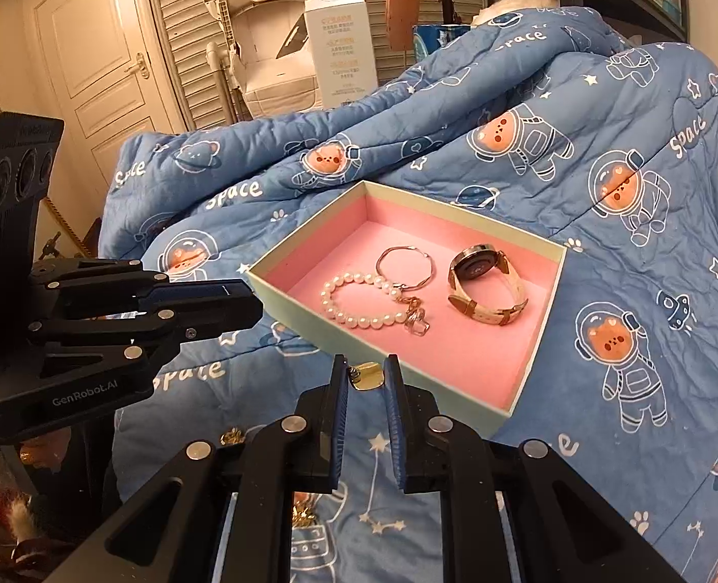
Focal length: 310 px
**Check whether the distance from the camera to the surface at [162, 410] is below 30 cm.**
yep

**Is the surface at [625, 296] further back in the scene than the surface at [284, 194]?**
nope

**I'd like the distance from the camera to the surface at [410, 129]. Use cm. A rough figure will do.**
31 cm

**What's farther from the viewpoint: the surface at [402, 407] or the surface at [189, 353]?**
the surface at [189, 353]

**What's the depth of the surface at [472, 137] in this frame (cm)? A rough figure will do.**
29 cm

